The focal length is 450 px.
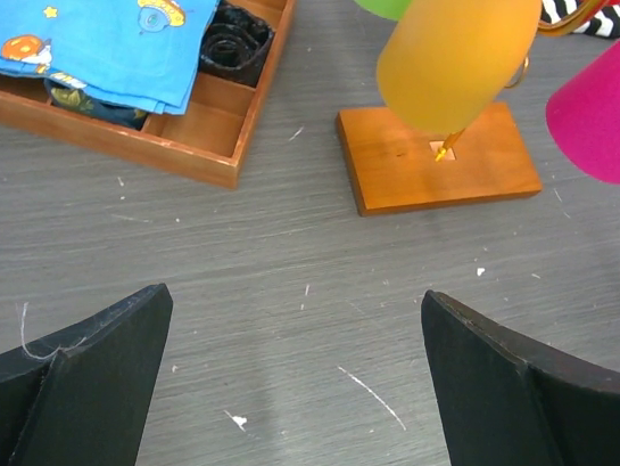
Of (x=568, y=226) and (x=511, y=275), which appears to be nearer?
(x=511, y=275)

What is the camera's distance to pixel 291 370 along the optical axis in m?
0.383

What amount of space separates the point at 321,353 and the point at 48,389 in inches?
13.11

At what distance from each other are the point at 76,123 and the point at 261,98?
16.9cm

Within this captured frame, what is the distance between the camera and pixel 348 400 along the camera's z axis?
382mm

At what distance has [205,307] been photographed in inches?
15.38

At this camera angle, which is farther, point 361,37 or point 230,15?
point 361,37

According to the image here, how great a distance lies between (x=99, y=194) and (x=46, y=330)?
131 millimetres

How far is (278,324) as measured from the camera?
15.65 inches

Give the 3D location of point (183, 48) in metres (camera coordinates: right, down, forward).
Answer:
(-0.115, -0.167, 0.406)

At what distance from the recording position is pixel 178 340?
1.229 feet

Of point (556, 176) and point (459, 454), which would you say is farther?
point (556, 176)

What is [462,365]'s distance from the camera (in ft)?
0.369

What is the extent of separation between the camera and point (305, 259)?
0.428 meters

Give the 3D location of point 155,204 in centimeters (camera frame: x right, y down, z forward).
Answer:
(-14.7, -2.7, 41.9)

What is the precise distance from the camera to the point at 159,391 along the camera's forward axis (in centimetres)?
35.6

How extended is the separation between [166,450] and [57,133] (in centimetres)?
30.1

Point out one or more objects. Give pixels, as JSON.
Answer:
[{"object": "yellow glass", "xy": [461, 47]}]
